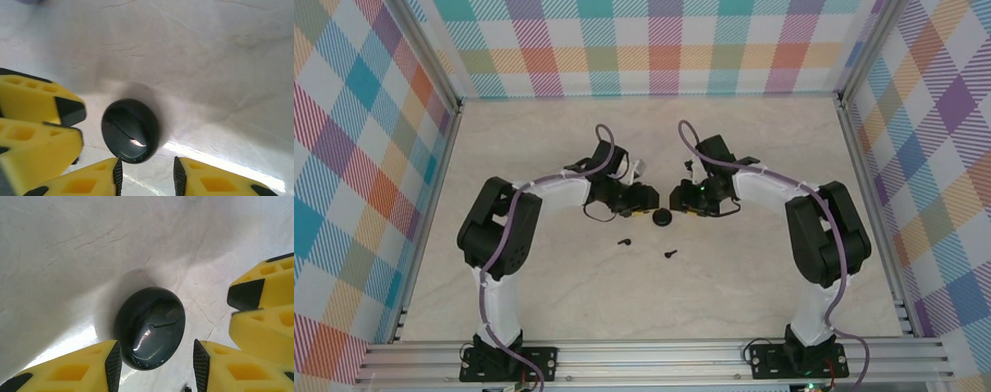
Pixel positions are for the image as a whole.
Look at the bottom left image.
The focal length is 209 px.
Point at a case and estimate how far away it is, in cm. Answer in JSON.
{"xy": [149, 327], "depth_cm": 11.1}
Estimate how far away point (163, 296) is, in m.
0.117
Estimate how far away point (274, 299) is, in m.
0.131
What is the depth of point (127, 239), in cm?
11.7
